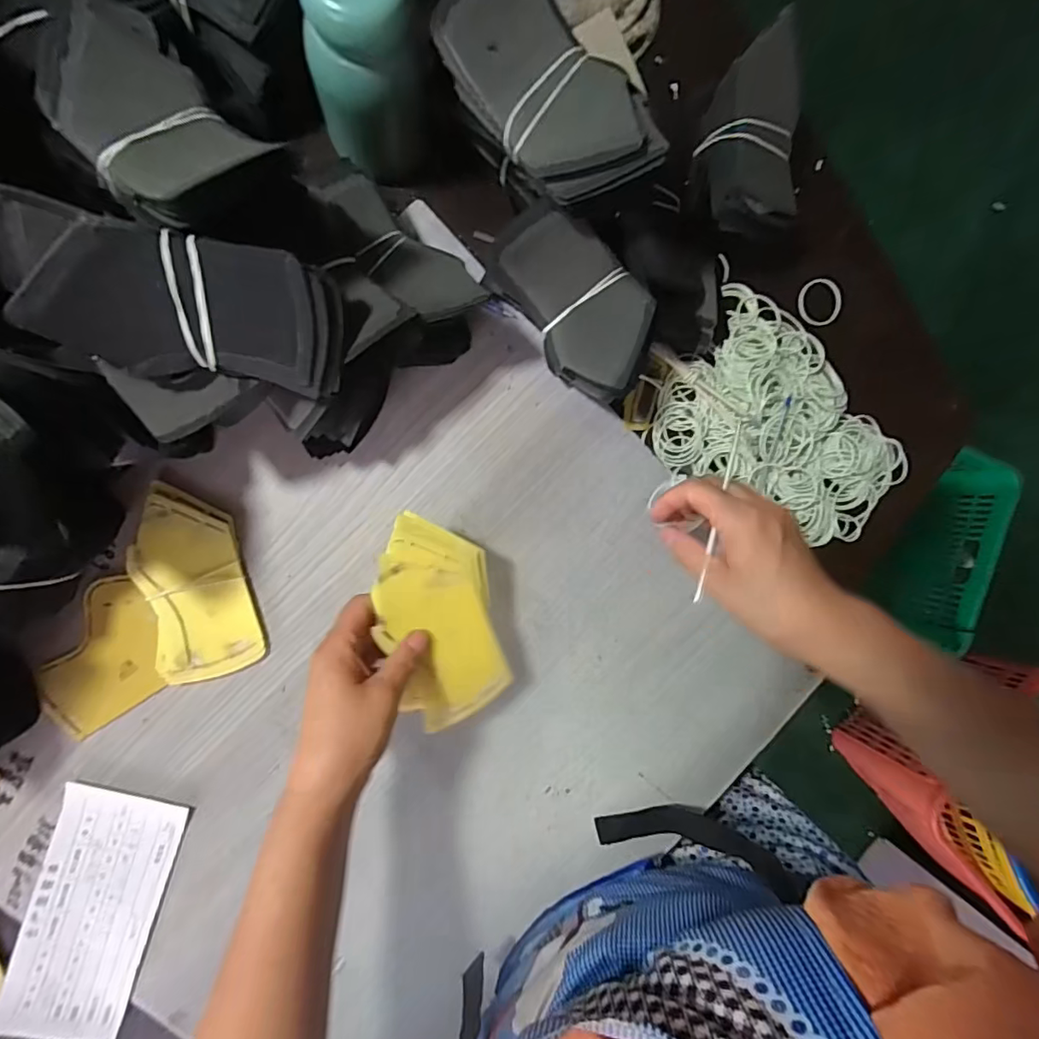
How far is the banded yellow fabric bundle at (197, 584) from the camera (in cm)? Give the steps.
Opposite edges: (160, 481), (218, 678)
Actual size ≈ 16.5 cm
Size in the image = √((218 - 160)² + (678 - 481)²) = 205 px
Focal length ≈ 520 px
Depth = focal length × actual size / size in the image = 520 × 16.5 / 205 = 41.9 cm
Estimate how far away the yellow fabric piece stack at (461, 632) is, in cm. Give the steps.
Opposite edges: (406, 511), (454, 724)
Actual size ≈ 16.7 cm
Size in the image = √((454 - 406)² + (724 - 511)²) = 218 px
Depth = focal length × actual size / size in the image = 520 × 16.7 / 218 = 39.8 cm
